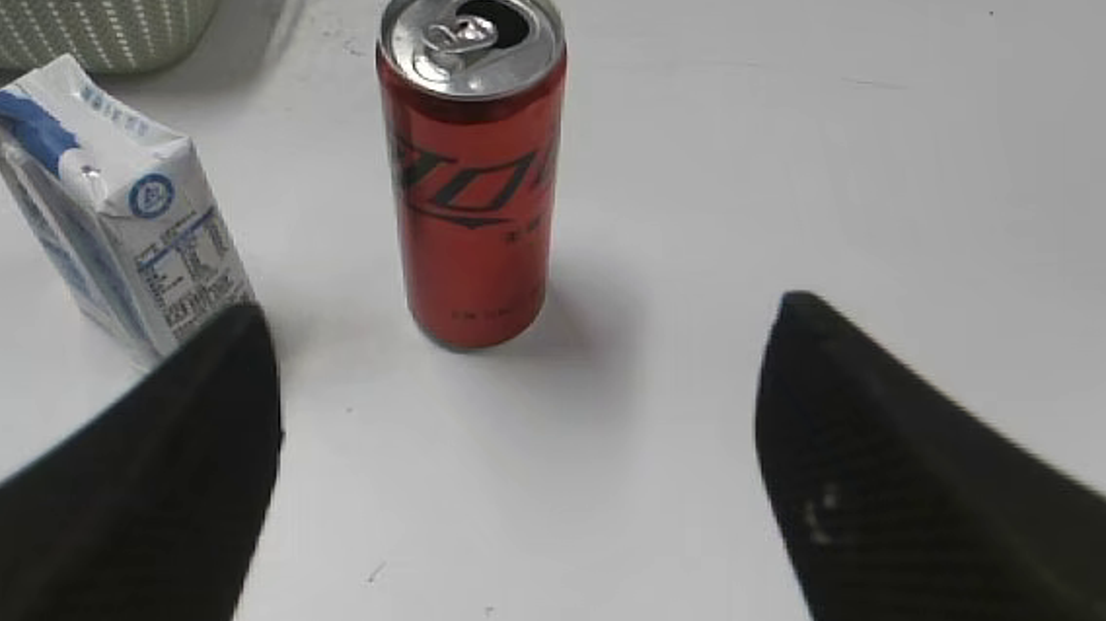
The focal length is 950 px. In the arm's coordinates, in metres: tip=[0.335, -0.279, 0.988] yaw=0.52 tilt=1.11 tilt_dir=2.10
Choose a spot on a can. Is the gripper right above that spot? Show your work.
Can: pixel (472, 160)
Where the gripper would land: below the picture
Offset right in the picture ≈ -0.013 m
Offset up in the picture ≈ 0.110 m
Picture right, in the arm's axes = (cos(yaw), sin(yaw)) = (cos(0.52), sin(0.52)) = (0.868, 0.497)
Picture up, in the arm's axes = (-sin(yaw), cos(yaw)) = (-0.497, 0.868)
Move = offset right * picture right + offset up * picture up = -0.013 * (0.868, 0.497) + 0.110 * (-0.497, 0.868) = (-0.066, 0.089) m
Goal = tip + move = (0.335, -0.279) + (-0.066, 0.089) = (0.269, -0.190) m
Length of the move = sqrt((-0.066)^2 + 0.089^2) = 0.111 m
Lined up (within 0.02 m)? 0.111 >= 0.02, so no
